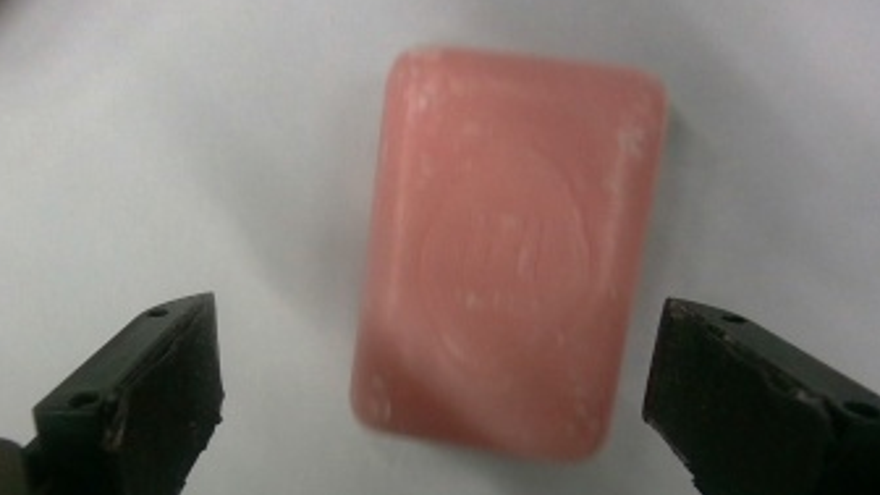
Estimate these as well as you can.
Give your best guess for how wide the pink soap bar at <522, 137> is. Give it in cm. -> 4.9 centimetres
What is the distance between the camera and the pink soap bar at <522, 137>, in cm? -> 10.2 centimetres
